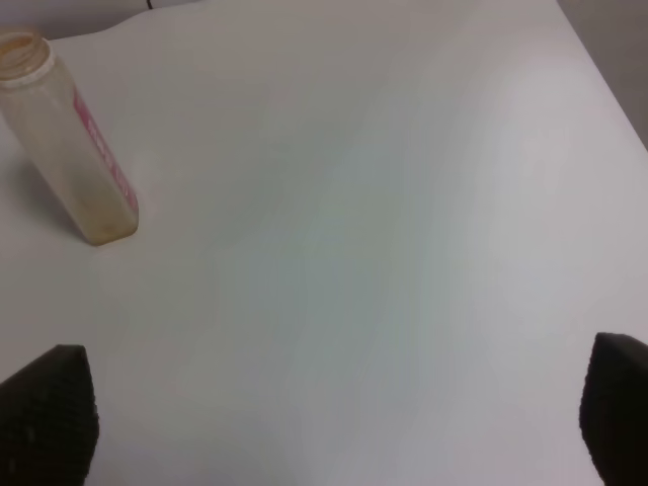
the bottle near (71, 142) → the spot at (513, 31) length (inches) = 15.6
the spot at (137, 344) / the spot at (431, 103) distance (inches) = 11.7
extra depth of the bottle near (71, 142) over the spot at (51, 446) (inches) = 10.2
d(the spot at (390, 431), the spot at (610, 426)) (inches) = 9.5
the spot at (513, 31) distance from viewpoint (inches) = 22.1
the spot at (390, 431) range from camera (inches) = 13.5
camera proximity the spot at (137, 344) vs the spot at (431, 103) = spot at (137, 344)
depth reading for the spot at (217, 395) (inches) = 14.2
